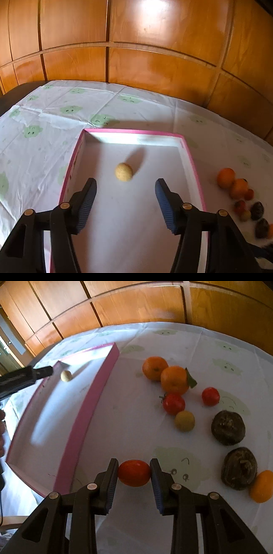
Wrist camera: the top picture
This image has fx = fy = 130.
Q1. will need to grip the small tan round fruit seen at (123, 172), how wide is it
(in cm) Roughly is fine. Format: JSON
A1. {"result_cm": 3}

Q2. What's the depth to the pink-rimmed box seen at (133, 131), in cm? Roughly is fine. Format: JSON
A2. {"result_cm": 23}

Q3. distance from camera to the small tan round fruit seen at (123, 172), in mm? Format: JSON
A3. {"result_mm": 177}

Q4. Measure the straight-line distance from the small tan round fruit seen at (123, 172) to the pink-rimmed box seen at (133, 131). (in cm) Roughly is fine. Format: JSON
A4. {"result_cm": 8}

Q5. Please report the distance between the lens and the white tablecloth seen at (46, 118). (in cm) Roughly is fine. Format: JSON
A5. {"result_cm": 29}

